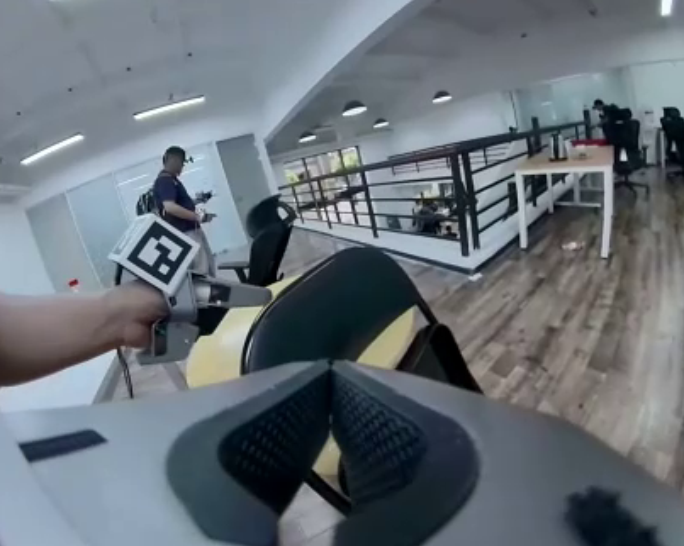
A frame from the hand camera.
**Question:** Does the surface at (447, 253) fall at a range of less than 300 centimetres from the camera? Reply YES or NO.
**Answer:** YES

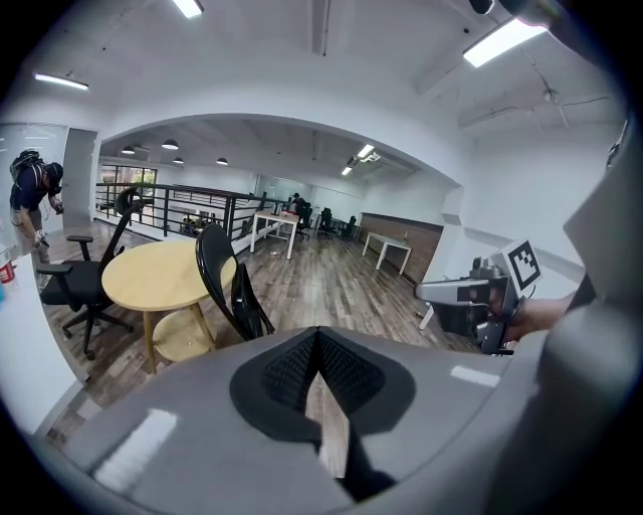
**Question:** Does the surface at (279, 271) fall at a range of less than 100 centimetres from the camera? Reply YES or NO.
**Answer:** NO

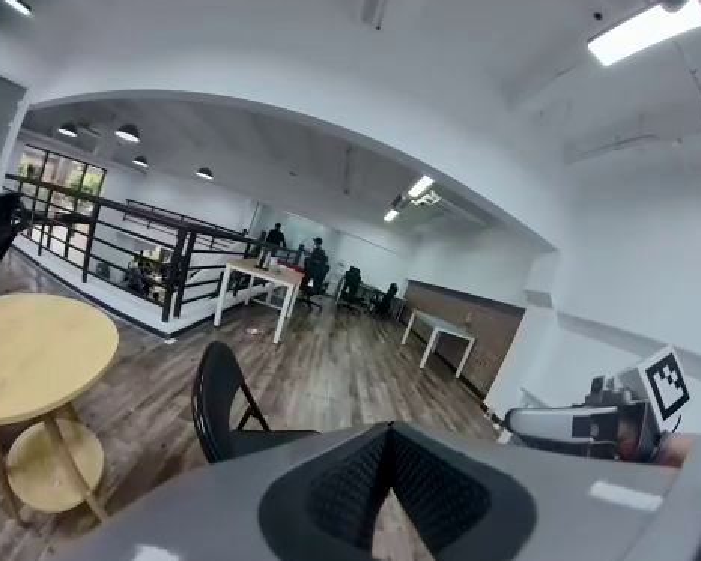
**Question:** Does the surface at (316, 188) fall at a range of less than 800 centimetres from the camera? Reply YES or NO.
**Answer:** YES

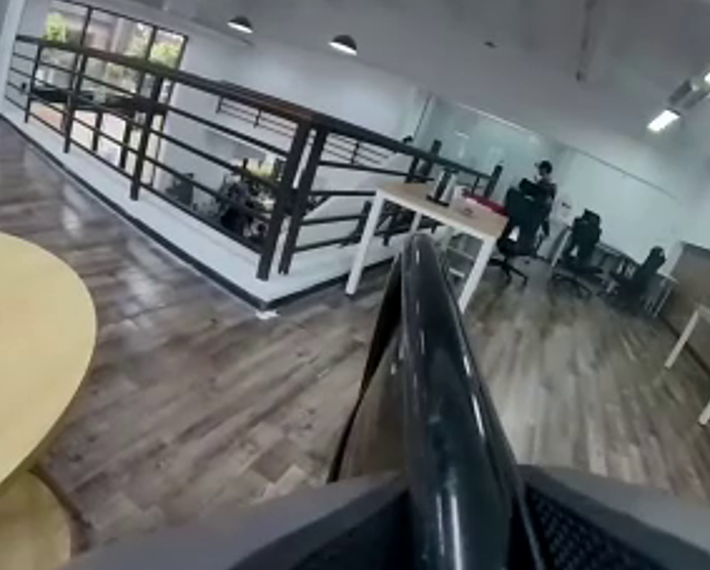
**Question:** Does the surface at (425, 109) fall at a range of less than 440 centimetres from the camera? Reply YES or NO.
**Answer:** NO

